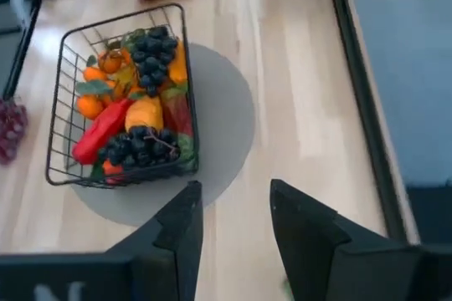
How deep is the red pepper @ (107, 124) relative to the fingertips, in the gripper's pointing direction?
About 322 millimetres.
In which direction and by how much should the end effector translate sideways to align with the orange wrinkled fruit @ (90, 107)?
Around 206 millimetres to the left.
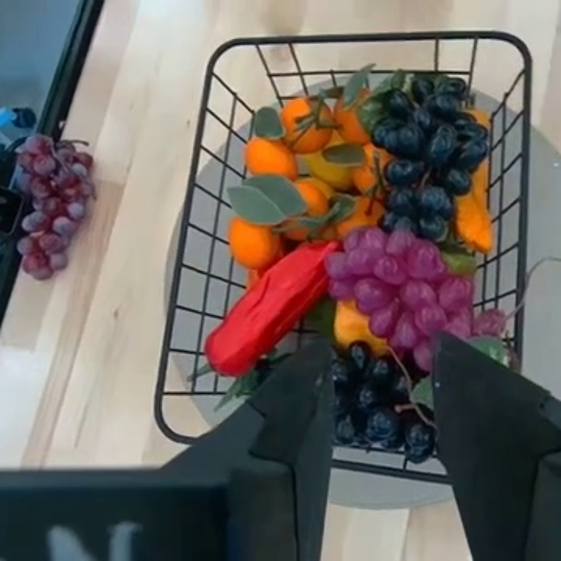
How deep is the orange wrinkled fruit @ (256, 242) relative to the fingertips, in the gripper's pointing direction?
About 246 millimetres.
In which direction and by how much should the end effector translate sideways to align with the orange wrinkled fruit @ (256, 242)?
Around 63 millimetres to the left.
